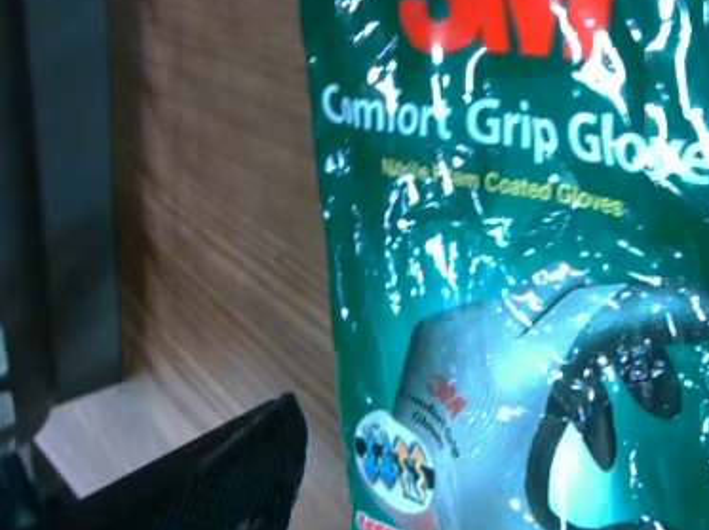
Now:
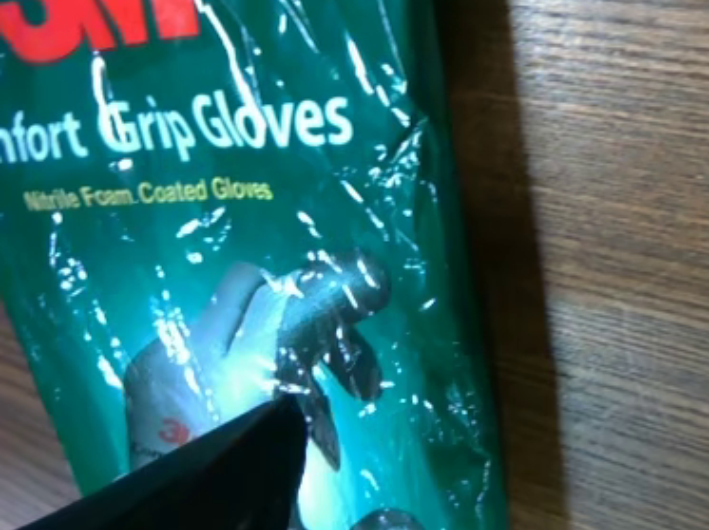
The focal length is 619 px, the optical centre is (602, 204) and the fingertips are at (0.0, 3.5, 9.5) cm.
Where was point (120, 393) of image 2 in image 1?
[406, 342]
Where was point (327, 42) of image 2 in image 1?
out of view
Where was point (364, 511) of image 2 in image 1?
[625, 516]
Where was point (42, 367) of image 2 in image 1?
[342, 302]
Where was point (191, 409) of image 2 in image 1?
[465, 373]
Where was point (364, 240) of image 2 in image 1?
out of view
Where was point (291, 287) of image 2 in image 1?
[609, 298]
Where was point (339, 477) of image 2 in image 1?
[606, 477]
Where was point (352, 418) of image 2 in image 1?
[633, 428]
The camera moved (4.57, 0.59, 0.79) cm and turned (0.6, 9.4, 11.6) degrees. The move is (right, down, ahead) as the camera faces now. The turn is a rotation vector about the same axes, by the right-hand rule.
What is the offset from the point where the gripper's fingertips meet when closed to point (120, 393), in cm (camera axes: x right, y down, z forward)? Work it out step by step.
Match in image 1: (406, 342)
Lens distortion: small
Corrected for the turn = (406, 342) rotated by (-0.6, -9.4, -11.6) degrees = (323, 408)
Disparity in x = 323 - 120 = 203 px
Pixels from centre = 323 - 602 = -279 px
Depth = (focal length · move right - pixels from centre · move ahead) / disparity = (619 · 4.57 - (-279) · 0.79) / 203 = (2828.83 - (-220.41)) / 203 = 3049.24 / 203 = 15.0 cm
Right of the camera ≈ -11.9 cm
Down from the camera ≈ 4.6 cm
Offset = (right, down, depth) - fingertips = (-11.9, 4.6, 15.0) - (0.0, 3.5, 9.5) = (-11.9, 1.1, 5.5) cm
Would closing now pinch that exact spot? no
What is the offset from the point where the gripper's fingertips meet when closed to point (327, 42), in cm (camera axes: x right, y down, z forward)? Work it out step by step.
Match in image 1: out of view, so can't triangulate
Estimated depth ≈ 9.9 cm
Right of the camera = (x - centre x) · depth / focal length = (327 - 602) · 9.9 / 619 = -4.4 cm
Down from the camera = (y - centre y) · depth / focal length = (42 - 204) · 9.9 / 619 = -2.6 cm
Offset = (right, down, depth) - fingertips = (-4.4, -2.6, 9.9) - (0.0, 3.5, 9.5) = (-4.4, -6.1, 0.4) cm
Would closing now pinch that exact spot? no
